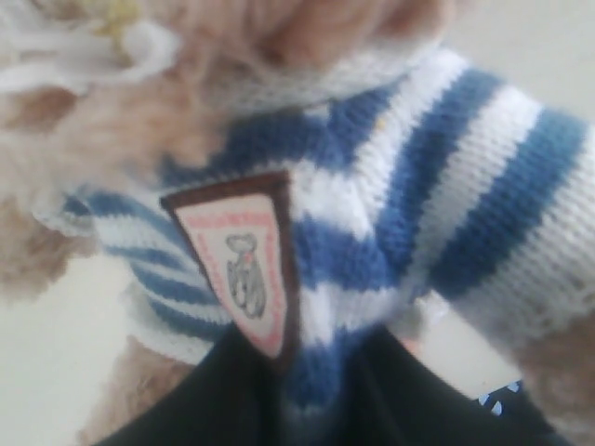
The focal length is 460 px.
Query: Need to know if the spot at pixel [552, 79] is further from the camera than the spot at pixel [30, 378]. Yes or no?
Result: no
Query: Need to know if the spot at pixel [49, 389] is further from the camera than the spot at pixel [540, 96]. Yes or no?
Result: yes
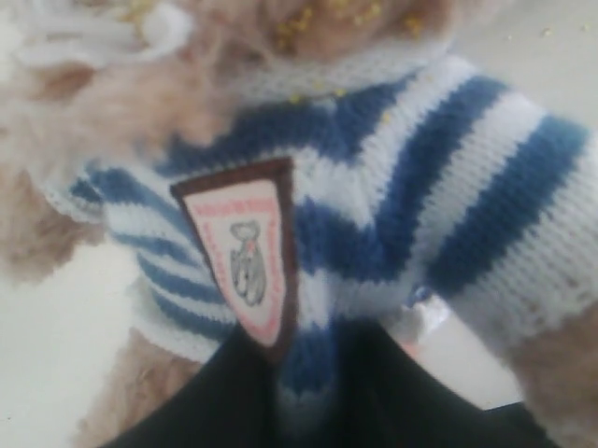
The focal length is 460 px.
Query: Need to know if the spot at pixel [476, 374] is further from the camera than the spot at pixel [490, 25]. Yes or no?
Result: yes
Query: Need to know if the spot at pixel [501, 394] is further from the camera than the spot at pixel [54, 385]. Yes or no?
Result: no
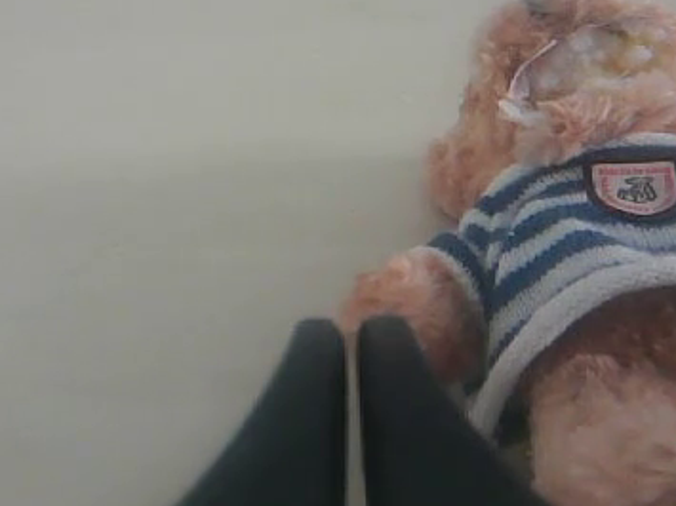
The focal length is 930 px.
Query: Need to know if the spot at pixel [663, 364] is further from the camera than the spot at pixel [307, 155]. Yes or no?
Result: no
Query: Need to know if the spot at pixel [612, 54] is further from the camera than the spot at pixel [587, 406]. Yes or no?
Result: yes
